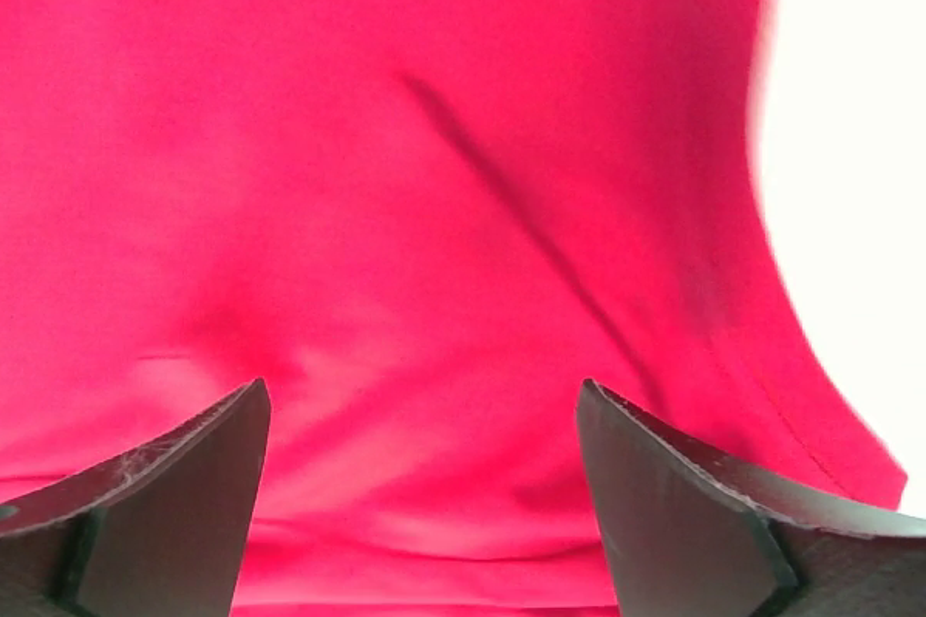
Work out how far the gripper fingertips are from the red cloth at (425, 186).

2.9 inches

